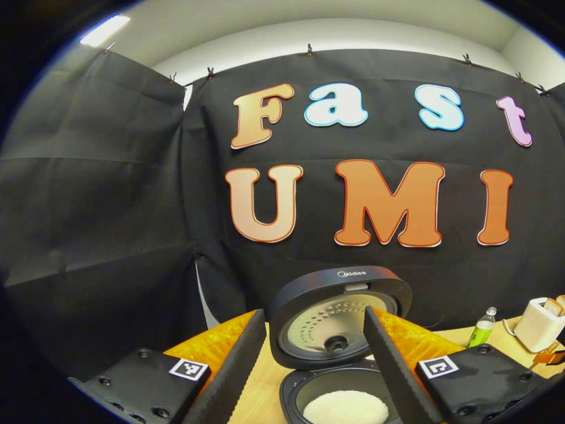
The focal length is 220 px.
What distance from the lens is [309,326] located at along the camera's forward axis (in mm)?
251

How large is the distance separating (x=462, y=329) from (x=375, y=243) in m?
0.55

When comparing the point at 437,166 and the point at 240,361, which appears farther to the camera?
the point at 437,166

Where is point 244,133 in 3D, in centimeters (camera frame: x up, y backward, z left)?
(35.8, -81.4, 16.2)

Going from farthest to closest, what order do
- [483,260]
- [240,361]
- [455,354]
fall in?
[483,260], [240,361], [455,354]

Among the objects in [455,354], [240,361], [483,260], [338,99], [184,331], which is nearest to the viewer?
[455,354]

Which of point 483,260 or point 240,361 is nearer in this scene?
point 240,361

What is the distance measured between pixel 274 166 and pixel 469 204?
680 mm

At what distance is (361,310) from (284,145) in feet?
2.15

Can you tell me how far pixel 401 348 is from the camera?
0.08m

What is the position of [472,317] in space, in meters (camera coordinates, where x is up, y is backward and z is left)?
(-0.434, -0.461, -0.670)

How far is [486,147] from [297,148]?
0.67 meters

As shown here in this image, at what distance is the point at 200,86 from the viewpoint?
938mm

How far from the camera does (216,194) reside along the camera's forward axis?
933mm

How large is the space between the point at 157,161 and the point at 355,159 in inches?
31.28

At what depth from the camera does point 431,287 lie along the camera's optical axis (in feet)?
1.75

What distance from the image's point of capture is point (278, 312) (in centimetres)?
22.2

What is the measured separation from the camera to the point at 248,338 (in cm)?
10.9

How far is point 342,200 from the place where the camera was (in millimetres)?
659

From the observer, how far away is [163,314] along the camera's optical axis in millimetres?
720

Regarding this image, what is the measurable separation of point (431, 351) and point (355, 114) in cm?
75.4

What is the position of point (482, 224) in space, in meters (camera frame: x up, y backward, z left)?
(-0.035, -0.464, -0.623)

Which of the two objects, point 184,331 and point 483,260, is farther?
point 184,331
